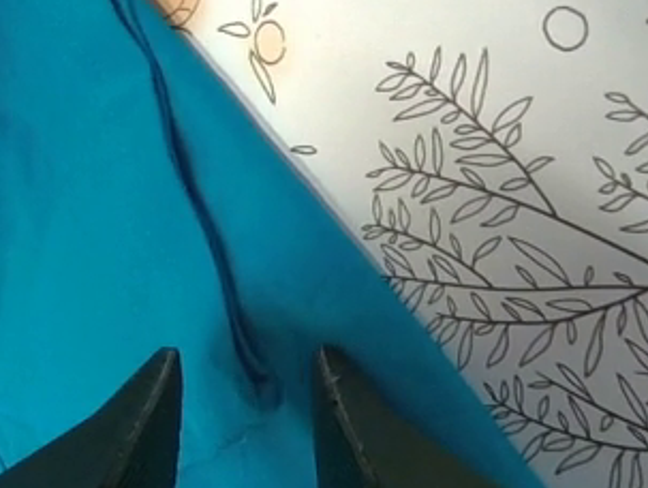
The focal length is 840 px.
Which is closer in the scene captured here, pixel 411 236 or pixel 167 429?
pixel 167 429

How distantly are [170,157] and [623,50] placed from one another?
0.09 meters

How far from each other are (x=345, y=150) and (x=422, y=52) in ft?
0.07

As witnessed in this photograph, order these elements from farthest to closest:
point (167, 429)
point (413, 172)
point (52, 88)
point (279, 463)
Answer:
point (52, 88), point (279, 463), point (413, 172), point (167, 429)

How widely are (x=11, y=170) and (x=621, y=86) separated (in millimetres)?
137

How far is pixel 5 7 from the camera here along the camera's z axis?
0.19m

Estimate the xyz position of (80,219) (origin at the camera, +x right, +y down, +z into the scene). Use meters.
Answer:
(-0.054, -0.005, 0.183)

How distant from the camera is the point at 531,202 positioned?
0.12 meters

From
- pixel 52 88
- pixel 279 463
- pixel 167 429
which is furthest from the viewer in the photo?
pixel 52 88

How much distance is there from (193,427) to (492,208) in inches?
3.21

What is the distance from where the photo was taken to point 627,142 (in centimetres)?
11.4

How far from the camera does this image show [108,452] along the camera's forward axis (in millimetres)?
94

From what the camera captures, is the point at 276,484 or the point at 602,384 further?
the point at 276,484

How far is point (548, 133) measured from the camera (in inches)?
4.74

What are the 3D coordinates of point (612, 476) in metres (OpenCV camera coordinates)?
(0.041, 0.033, 0.122)

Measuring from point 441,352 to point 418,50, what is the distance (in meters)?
0.05

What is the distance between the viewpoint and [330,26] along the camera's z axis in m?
0.14

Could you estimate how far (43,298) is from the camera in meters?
0.19

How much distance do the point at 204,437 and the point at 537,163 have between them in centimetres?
9.0

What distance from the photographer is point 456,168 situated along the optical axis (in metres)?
0.13

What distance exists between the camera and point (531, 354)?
12.7cm

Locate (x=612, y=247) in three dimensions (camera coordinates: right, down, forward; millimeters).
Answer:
(39, 0, 117)
